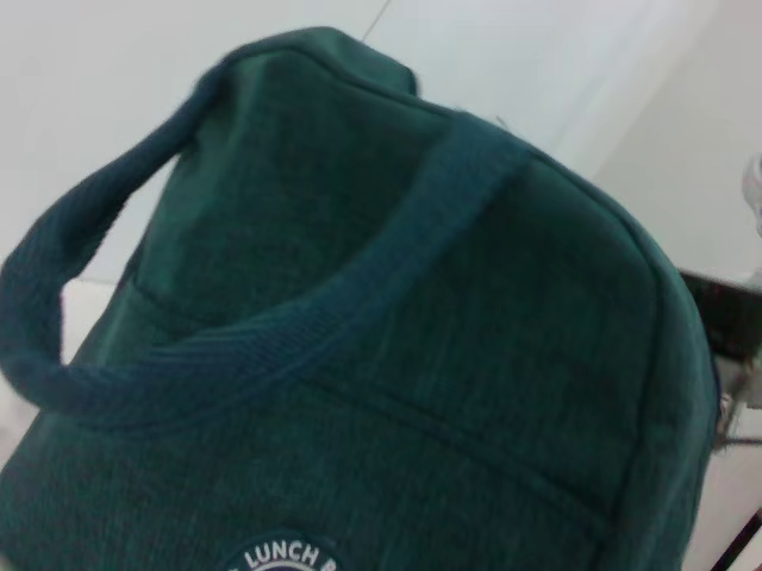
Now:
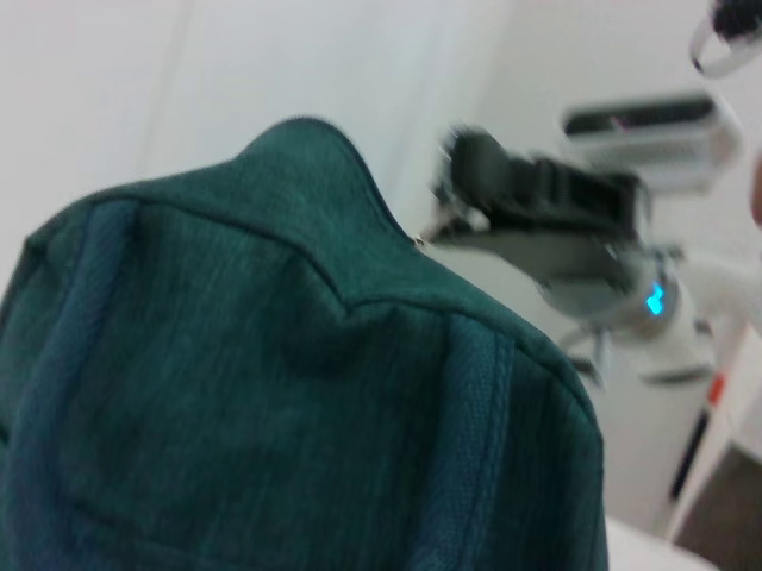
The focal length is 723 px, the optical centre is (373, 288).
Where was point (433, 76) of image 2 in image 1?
[577, 108]
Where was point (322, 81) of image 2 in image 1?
[475, 88]
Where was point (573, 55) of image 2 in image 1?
[719, 119]
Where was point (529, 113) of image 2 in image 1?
[659, 166]
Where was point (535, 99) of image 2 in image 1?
[669, 154]
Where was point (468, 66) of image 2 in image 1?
[611, 106]
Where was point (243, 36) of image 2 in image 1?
[420, 28]
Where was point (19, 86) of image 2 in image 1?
[222, 28]
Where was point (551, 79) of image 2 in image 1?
[691, 138]
